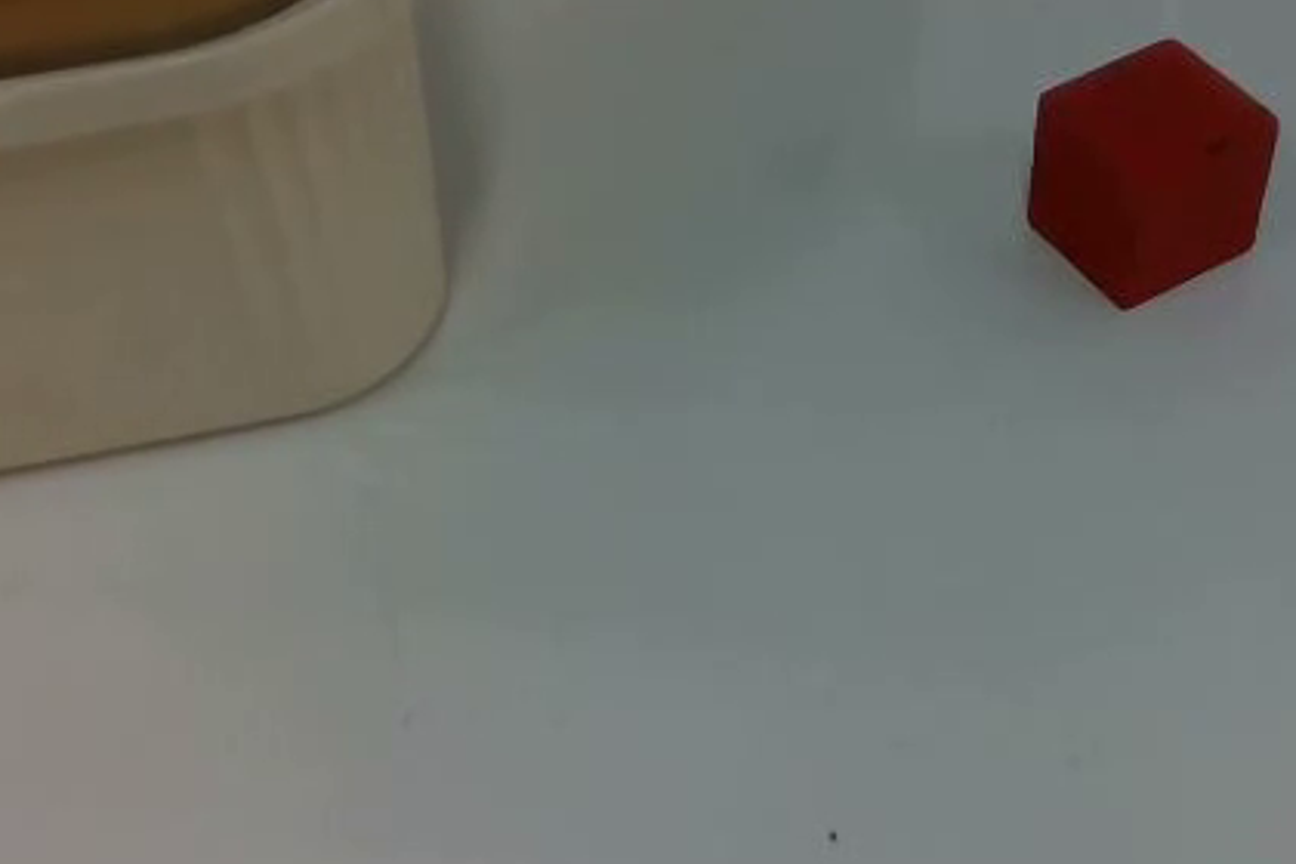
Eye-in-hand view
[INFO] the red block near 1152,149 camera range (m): 0.539
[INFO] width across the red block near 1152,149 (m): 0.079
